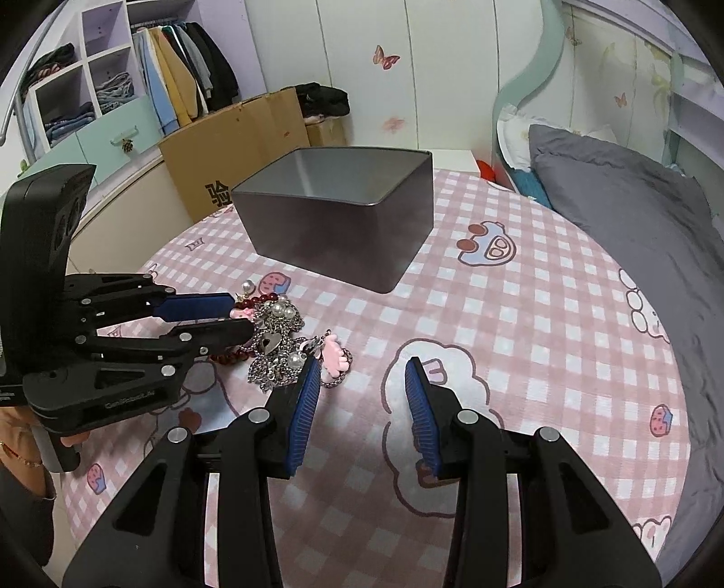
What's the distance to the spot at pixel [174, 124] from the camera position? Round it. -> 0.77 m
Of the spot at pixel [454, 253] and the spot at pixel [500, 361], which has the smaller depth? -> the spot at pixel [500, 361]
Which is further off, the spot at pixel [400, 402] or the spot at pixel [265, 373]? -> the spot at pixel [265, 373]
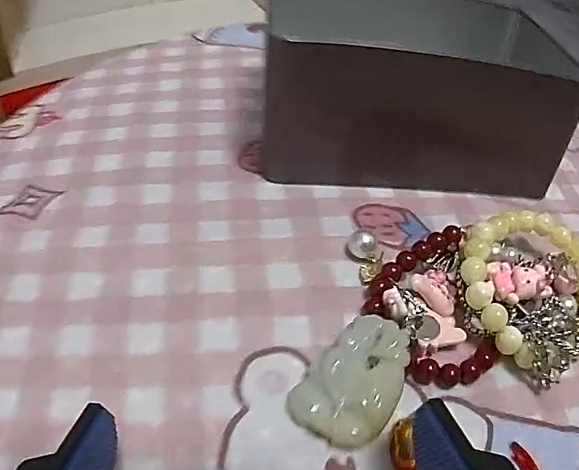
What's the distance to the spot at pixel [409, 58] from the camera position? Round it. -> 0.17 m
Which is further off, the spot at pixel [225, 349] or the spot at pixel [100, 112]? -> the spot at pixel [100, 112]
